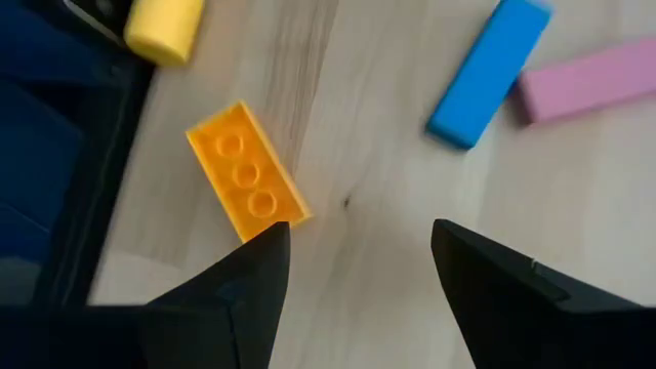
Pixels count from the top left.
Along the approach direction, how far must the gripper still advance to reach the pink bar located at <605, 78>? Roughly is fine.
Approx. 6cm
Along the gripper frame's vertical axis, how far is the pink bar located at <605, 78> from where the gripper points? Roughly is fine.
5cm up
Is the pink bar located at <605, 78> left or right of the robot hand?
Right
